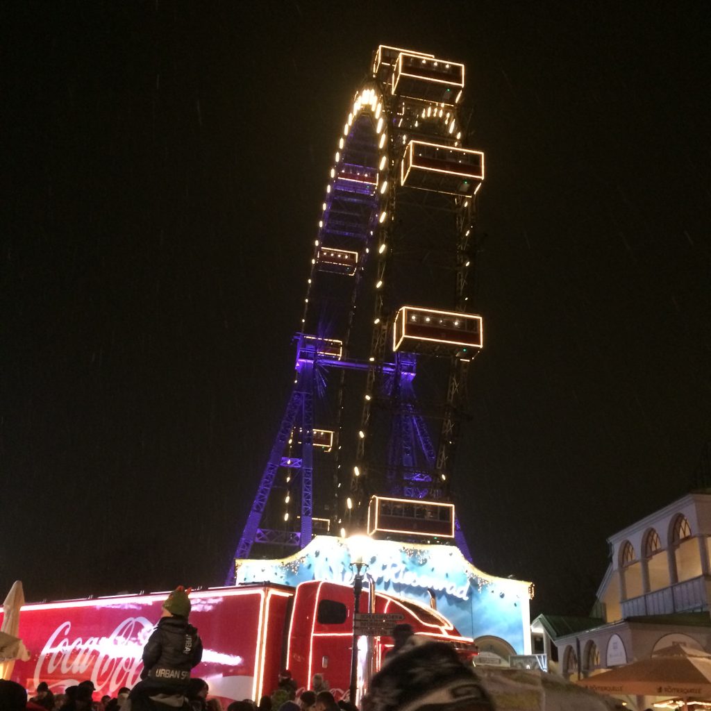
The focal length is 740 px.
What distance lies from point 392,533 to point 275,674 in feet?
51.1

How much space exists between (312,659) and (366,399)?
20692 mm

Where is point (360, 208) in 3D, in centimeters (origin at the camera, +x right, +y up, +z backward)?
(30, 840, -4241)

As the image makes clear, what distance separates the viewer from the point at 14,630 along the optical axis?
14.1 m

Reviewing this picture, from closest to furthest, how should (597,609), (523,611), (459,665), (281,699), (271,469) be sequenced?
(459,665)
(281,699)
(523,611)
(597,609)
(271,469)

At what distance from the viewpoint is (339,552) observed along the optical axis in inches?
997

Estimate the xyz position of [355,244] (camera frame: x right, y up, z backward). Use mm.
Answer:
(-21, 6627, -44062)

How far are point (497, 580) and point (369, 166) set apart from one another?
23.7 meters

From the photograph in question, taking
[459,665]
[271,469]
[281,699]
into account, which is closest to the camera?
[459,665]

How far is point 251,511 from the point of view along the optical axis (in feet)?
126

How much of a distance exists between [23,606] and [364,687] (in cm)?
849

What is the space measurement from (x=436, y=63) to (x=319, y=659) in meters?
28.9

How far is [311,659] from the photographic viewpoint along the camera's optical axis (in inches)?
489

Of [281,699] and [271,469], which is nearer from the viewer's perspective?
[281,699]

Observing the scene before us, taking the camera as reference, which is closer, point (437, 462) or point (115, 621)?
point (115, 621)

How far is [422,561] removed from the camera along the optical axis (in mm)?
25391

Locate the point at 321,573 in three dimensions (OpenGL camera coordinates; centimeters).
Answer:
(-113, -735, -2495)

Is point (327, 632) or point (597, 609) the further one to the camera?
point (597, 609)

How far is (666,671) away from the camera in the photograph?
37.3ft

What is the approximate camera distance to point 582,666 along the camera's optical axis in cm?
2395

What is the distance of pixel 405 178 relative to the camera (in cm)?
3144

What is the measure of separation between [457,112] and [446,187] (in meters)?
4.61

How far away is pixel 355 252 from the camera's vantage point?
142 feet
